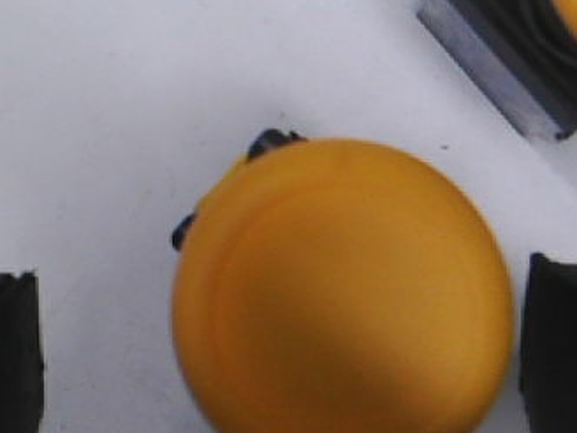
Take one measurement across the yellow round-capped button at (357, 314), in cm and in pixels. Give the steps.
True size ≈ 3.7 cm
Opposite edges: (175, 314), (511, 314)
Size in pixels = 511 − 175 = 336 px
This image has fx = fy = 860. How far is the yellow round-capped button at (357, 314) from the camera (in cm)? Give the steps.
Distance from the camera = focal length × true size ÷ size in pixels = 860 × 3.7 ÷ 336 = 9.5 cm
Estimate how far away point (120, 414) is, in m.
0.17
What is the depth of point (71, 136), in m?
0.17
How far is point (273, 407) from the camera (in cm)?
9.4
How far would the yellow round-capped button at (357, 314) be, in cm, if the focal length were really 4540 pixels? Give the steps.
Distance from the camera = focal length × true size ÷ size in pixels = 4540 × 3.7 ÷ 336 = 50.0 cm
